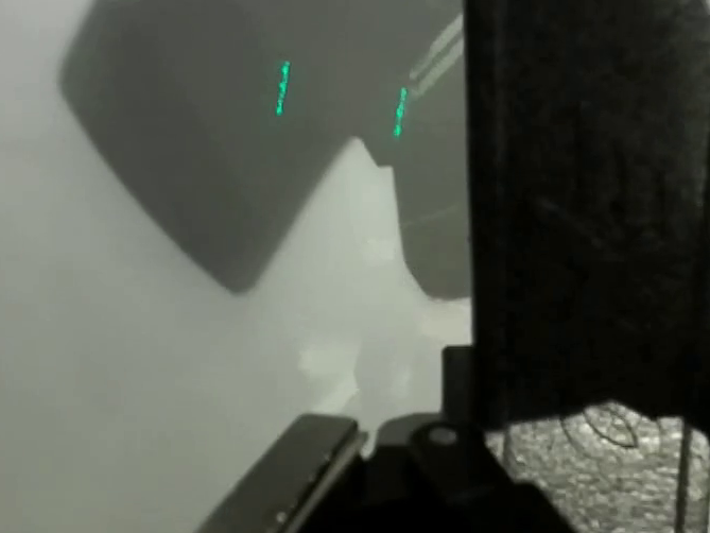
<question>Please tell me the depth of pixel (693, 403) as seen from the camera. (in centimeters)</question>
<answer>13.9 cm</answer>
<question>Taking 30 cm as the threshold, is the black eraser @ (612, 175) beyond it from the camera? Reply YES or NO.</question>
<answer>NO</answer>
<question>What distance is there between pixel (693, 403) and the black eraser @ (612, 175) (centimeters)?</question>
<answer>4.7 cm</answer>
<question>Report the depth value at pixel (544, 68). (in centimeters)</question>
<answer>12.7 cm</answer>
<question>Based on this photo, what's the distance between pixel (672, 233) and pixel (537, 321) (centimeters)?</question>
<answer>2.9 cm</answer>
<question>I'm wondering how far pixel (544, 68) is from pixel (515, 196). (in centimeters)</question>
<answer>2.2 cm</answer>
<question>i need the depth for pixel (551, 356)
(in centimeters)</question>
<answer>14.0 cm</answer>
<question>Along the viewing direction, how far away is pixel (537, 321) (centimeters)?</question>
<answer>13.9 cm</answer>
